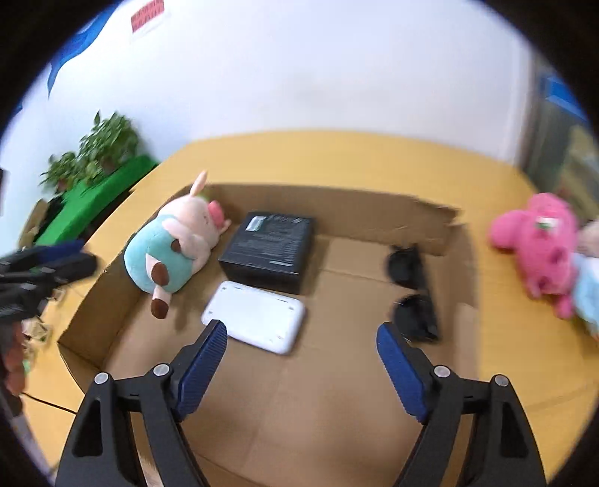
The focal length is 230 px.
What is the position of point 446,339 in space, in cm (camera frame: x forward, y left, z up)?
(20.6, -16.1, -9.0)

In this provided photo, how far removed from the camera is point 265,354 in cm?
23.5

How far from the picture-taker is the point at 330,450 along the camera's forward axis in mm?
160

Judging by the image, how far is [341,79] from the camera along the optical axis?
58.2 centimetres

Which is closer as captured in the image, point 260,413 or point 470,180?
point 260,413

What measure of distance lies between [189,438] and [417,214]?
1.312 ft

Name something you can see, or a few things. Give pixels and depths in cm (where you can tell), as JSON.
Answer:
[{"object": "black box", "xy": [271, 246], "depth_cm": 28.3}, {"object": "cardboard box", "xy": [336, 202], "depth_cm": 32.1}, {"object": "pink plush", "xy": [535, 240]}, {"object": "pig plush", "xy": [175, 243], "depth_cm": 26.5}, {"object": "yellow table", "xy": [355, 158], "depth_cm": 54.2}]

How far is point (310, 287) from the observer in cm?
28.9

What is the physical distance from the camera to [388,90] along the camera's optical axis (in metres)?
0.564

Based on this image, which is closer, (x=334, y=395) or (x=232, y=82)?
(x=334, y=395)

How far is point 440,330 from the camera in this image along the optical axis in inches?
8.87

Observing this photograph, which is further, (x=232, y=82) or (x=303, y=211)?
(x=232, y=82)

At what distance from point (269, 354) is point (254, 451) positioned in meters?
0.110

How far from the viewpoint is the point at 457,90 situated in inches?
18.52

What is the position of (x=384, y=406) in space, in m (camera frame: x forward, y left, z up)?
(0.182, -0.084, -0.146)

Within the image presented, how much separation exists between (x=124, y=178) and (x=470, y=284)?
134.8 cm

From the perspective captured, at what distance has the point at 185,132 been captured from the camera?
85.2 cm

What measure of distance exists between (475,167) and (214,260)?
73.3 cm
